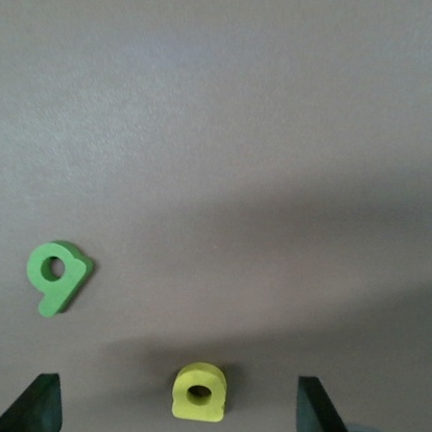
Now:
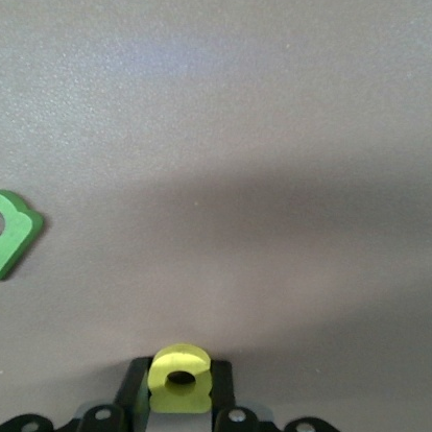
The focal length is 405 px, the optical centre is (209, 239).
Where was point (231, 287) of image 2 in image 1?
[245, 313]
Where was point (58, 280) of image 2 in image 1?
[106, 310]
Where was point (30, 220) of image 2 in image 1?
[84, 265]
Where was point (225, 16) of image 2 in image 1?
[232, 100]
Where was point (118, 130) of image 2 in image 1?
[151, 191]
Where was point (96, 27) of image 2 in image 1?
[132, 113]
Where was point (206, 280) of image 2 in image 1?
[224, 307]
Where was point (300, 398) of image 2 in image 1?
hidden
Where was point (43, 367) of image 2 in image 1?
[94, 382]
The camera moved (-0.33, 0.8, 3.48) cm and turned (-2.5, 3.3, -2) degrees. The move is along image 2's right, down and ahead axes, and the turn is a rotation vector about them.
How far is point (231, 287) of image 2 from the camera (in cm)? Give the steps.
Same point in image 1: (245, 313)
Lens distortion: small
With the camera's turn undone = (245, 313) rotated by (2.5, -3.3, 2) degrees = (219, 295)
Shift in x = 219 - 231 = -12 px
Pixels from centre = 219 - 209 = 10 px
Depth = (focal length × move right - pixels from centre × move ahead) / shift = (405 × (-0.33) - 10 × 3.48) / (-12) = (-133.65 - 34.8) / (-12) = -168.45 / (-12) = 14.0 cm
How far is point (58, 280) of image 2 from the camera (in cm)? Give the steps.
Same point in image 1: (106, 310)
Lens distortion: small
With the camera's turn undone = (106, 310) rotated by (2.5, -3.3, 2) degrees = (79, 289)
Shift in x = 79 - 58 = 21 px
Pixels from centre = 79 - 209 = -130 px
Depth = (focal length × move right - pixels from centre × move ahead) / shift = (405 × (-0.33) - (-130) × 3.48) / 21 = (-133.65 - (-452.4)) / 21 = 318.75 / 21 = 15.2 cm
